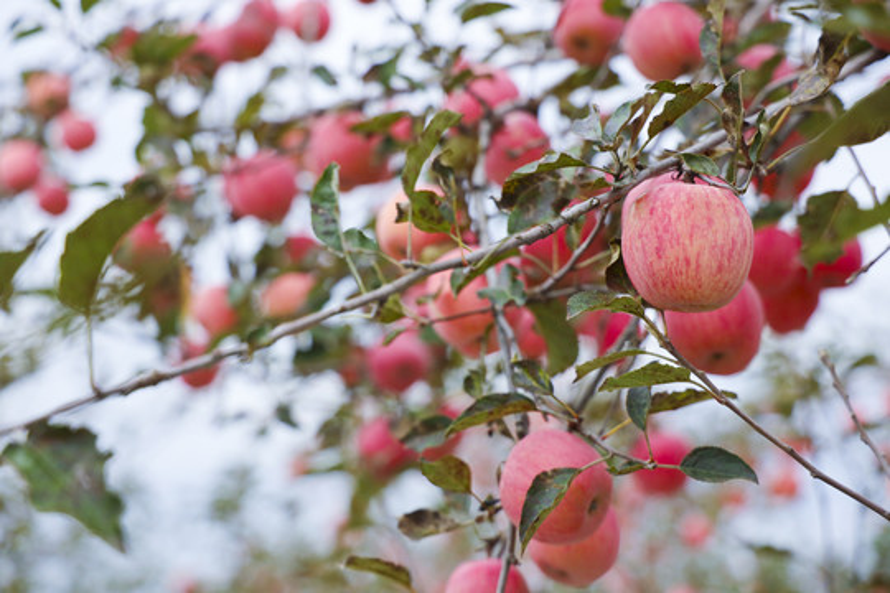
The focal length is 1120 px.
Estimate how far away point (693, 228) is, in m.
0.612
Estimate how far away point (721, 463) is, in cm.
66.9
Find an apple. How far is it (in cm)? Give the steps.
Location: (686, 244)
Opposite edges: (635, 188), (732, 297)
Apparent size = √((732 − 635)² + (297 − 188)²) = 146 px
Actual size ≈ 8.1 cm
Distance = focal length × actual size / apparent size = 1120 × 8.1 / 146 = 62.1 cm
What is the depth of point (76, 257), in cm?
73.9
